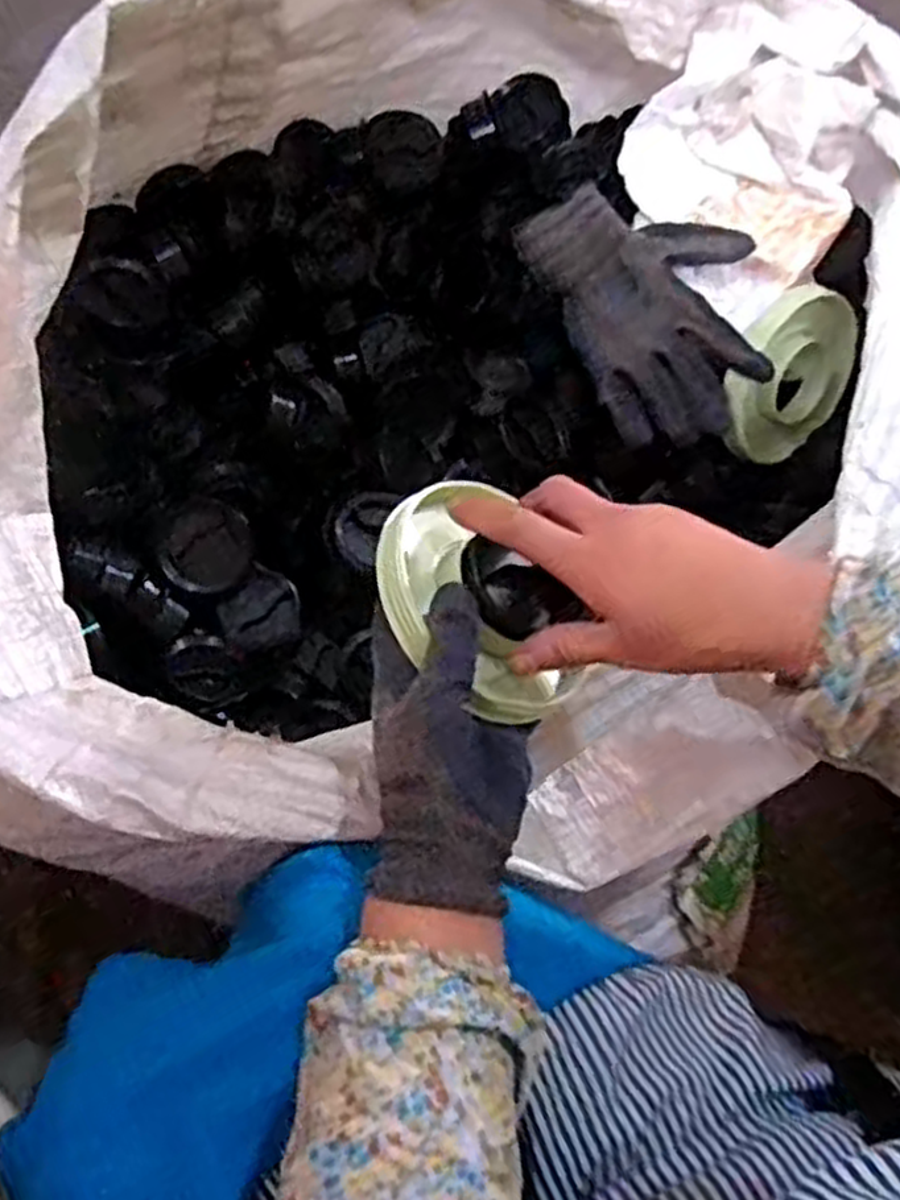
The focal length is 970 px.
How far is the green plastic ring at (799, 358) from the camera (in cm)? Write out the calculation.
Opposite edges: (827, 288), (750, 461)
Physical span ≈ 14.0 cm
Apparent span = √((827 - 750)² + (461 - 288)²) = 189 px
Distance from the camera = focal length × physical span / apparent span = 970 × 14.0 / 189 = 71.9 cm
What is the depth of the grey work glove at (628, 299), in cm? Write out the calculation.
Opposite edges: (585, 183), (725, 433)
Physical span ≈ 20.7 cm
Apparent span = √((725 - 585)² + (433 - 183)²) = 287 px
Distance from the camera = focal length × physical span / apparent span = 970 × 20.7 / 287 = 70.0 cm
